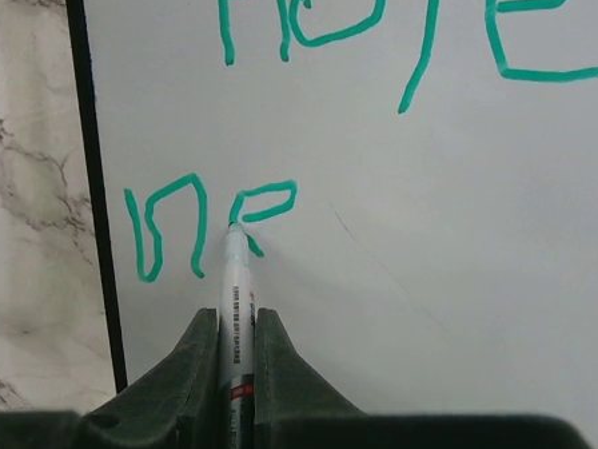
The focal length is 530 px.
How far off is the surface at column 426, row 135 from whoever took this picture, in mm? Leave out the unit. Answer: 170
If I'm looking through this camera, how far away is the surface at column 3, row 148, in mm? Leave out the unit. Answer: 316
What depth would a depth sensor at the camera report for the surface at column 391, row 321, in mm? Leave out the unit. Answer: 196
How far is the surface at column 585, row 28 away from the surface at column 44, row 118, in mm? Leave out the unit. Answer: 289
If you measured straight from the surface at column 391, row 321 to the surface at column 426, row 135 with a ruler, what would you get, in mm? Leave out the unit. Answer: 69
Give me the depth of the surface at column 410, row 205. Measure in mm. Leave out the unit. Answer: 178
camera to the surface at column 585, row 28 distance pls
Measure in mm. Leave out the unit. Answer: 157
